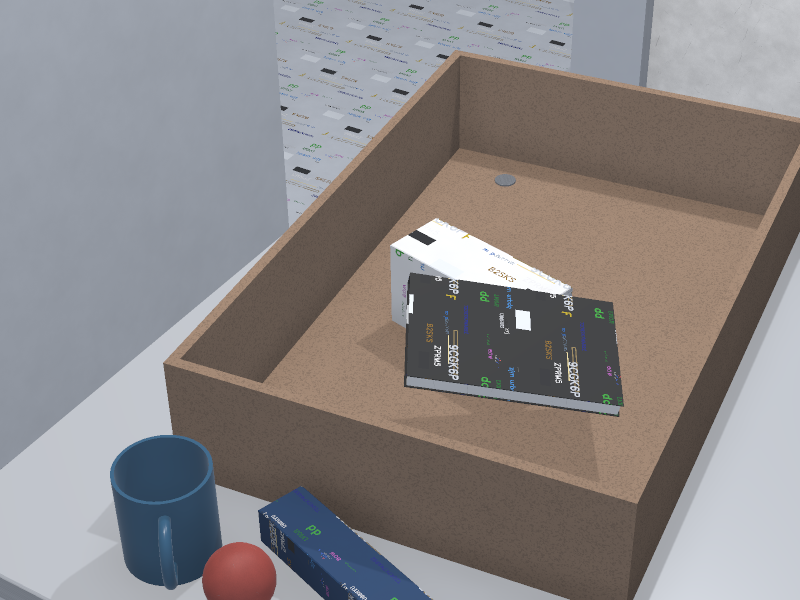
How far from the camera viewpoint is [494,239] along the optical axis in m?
1.580

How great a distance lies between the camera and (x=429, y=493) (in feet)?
3.886

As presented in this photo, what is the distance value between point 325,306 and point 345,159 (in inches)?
61.43

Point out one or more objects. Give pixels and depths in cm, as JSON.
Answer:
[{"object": "ball", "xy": [239, 573], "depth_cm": 113.9}, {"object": "mug", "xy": [169, 527], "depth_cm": 114.5}]

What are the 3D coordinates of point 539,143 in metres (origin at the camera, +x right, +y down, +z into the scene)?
(0.154, -0.173, 1.679)

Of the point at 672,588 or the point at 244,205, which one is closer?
the point at 672,588

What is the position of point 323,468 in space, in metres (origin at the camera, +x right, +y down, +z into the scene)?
(-0.061, 0.135, 1.222)

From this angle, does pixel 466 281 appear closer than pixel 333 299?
Yes

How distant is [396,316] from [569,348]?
23.0cm

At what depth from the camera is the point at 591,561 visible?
1149 millimetres

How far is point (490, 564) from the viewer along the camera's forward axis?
1.199 m

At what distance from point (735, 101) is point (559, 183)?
1244 millimetres

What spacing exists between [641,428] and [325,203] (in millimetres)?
359

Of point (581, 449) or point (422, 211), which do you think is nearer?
point (581, 449)

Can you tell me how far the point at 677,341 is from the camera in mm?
1437

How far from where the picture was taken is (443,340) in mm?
1265

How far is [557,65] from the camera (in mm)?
3327

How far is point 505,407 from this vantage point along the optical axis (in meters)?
1.364
